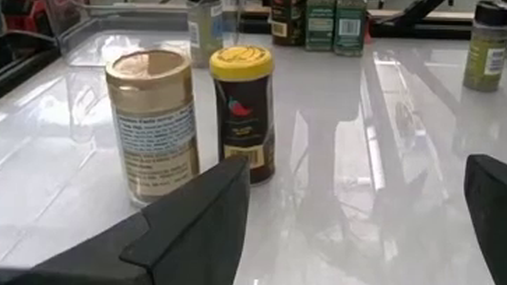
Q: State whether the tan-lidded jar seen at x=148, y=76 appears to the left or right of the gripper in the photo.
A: Left
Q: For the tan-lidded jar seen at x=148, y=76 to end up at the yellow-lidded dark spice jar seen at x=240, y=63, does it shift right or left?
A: Right
